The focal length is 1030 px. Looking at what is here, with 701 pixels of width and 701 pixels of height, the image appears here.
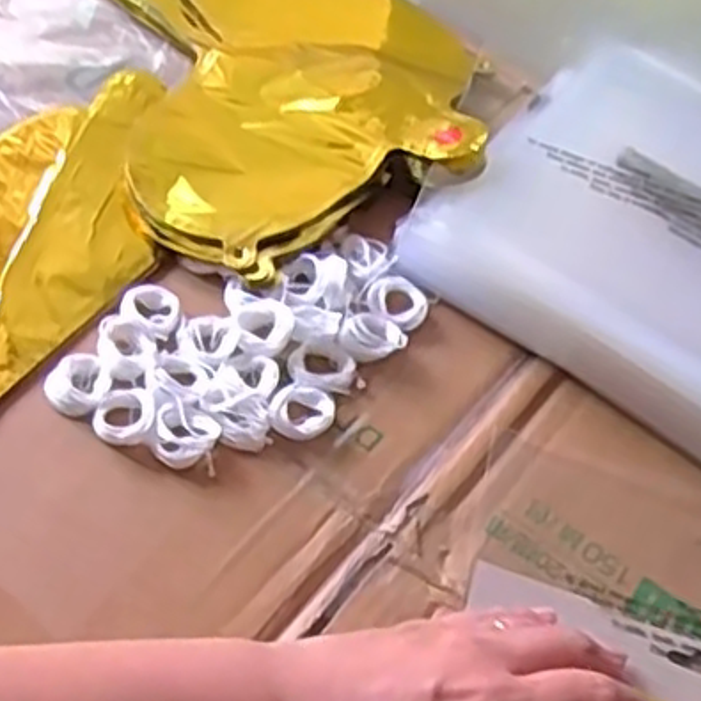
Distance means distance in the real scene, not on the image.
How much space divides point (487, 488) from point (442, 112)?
0.231 metres

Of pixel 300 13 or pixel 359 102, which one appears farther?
pixel 300 13

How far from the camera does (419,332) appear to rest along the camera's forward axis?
521 mm

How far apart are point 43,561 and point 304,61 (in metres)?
0.350

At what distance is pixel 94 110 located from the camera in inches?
21.67

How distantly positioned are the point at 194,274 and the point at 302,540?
15.3cm

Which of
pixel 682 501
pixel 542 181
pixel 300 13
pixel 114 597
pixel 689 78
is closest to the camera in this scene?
pixel 114 597

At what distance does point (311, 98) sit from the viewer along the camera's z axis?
1.943 ft

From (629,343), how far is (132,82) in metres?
0.297

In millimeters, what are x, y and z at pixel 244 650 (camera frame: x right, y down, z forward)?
(-36, 102, 344)

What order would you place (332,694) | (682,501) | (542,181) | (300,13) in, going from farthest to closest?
(300,13) → (542,181) → (682,501) → (332,694)

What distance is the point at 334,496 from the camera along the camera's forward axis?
1.483 feet

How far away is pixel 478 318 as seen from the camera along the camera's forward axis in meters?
0.535

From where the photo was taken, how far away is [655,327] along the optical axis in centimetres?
52.0

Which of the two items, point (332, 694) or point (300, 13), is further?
point (300, 13)

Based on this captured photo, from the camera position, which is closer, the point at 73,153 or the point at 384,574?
the point at 384,574

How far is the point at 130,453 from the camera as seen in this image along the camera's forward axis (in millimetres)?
440

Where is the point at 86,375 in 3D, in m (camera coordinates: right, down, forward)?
(-0.119, 0.011, 0.454)

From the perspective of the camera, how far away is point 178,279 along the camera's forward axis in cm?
50.6

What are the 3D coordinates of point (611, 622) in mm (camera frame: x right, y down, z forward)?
(107, 113, 440)

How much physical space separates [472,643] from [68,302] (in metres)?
0.247

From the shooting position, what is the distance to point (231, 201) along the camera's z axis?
52.8 cm

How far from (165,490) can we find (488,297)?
18.7 cm
